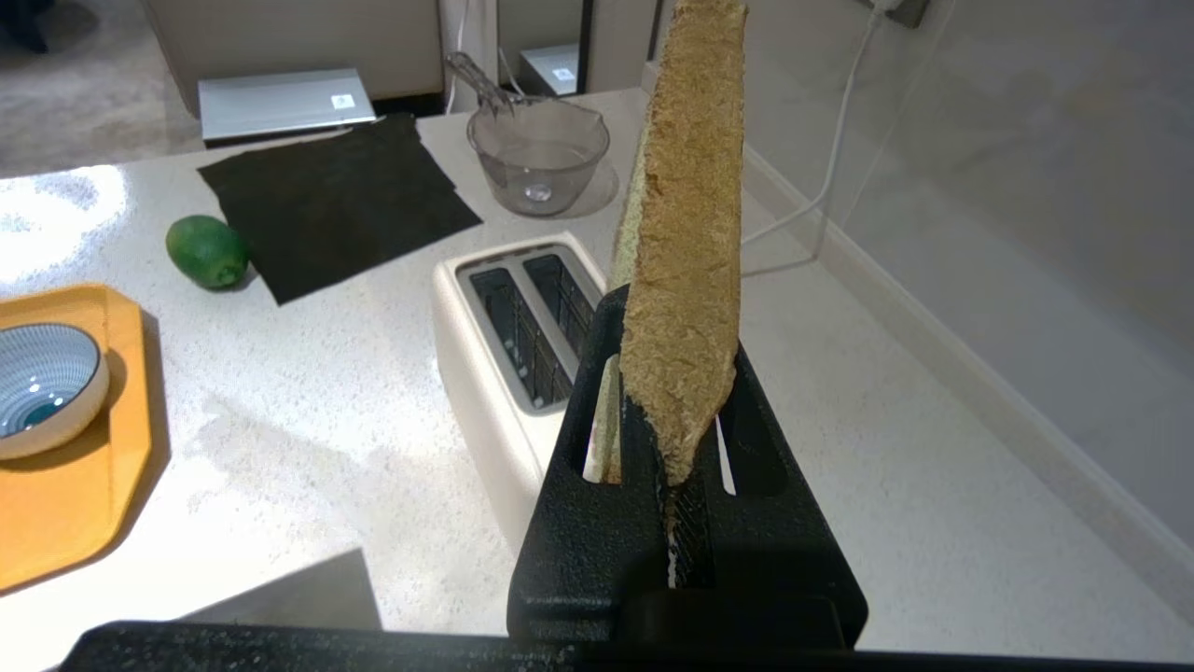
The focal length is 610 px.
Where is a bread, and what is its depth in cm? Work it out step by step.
Position in the image: (682, 301)
Edge pixels: (638, 238), (740, 244)
Apparent size = sqrt((740 - 638)**2 + (244 - 238)**2) = 102 px
Actual size ~ 1.6 cm
Distance = focal length * actual size / apparent size = 610 * 1.6 / 102 = 9.6 cm
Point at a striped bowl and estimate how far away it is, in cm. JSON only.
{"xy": [51, 357], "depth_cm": 49.9}
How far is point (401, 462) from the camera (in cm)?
51.6
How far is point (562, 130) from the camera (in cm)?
77.5
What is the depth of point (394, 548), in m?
0.469
